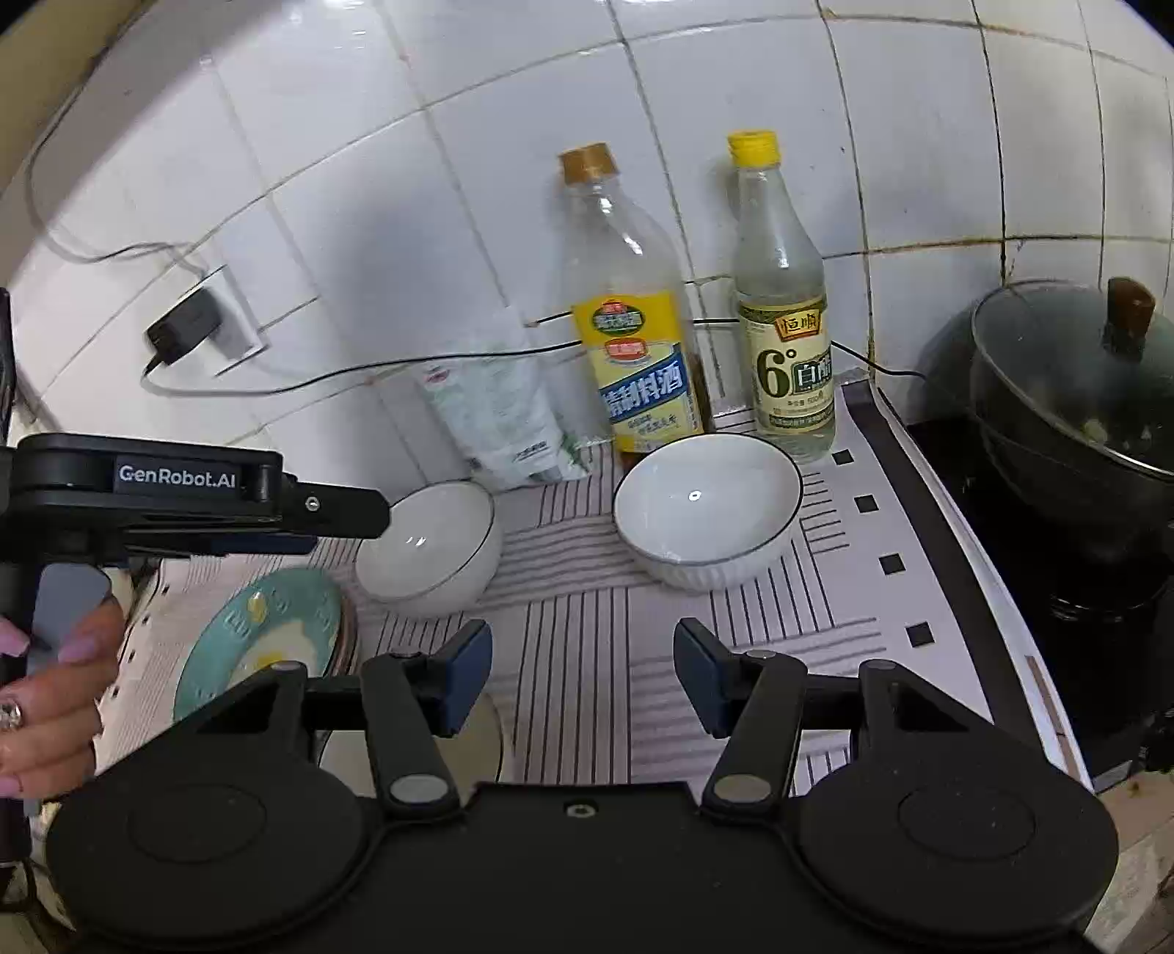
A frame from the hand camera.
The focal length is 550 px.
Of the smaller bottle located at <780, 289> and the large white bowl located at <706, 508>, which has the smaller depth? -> The smaller bottle is nearer the lens.
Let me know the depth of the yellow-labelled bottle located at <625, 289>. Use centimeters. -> 34.1 cm.
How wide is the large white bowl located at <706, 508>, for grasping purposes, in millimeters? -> Something like 119 mm.
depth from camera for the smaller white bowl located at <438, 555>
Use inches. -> Maybe 17.2 in.
